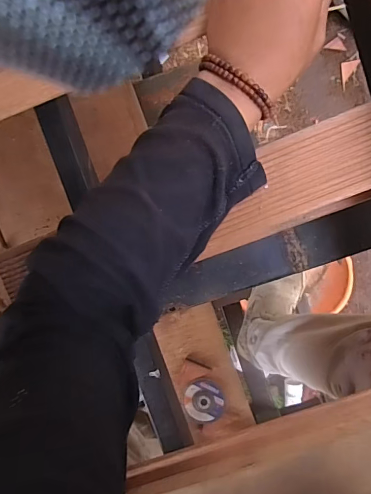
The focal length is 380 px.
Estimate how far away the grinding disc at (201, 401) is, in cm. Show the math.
Opposite edges: (203, 378), (203, 424)
Physical span ≈ 10.1 cm
Apparent span = 424 - 378 = 46 px
Distance = focal length × physical span / apparent span = 380 × 10.1 / 46 = 83.4 cm
